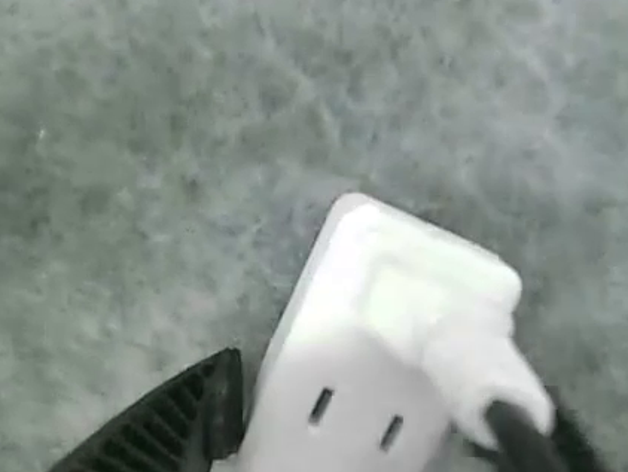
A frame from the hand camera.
3D dist the spot at <100, 298> to the spot at <165, 118>: 3.7 centimeters
the spot at <100, 298> depth from viewpoint: 13.0 centimeters
the spot at <204, 279>–the spot at <78, 298> distance: 2.6 centimeters
sensor-to-spot at <625, 273> distance: 12.8 centimeters
3D distance between the spot at <625, 273> and the spot at <491, 55>: 4.7 centimeters
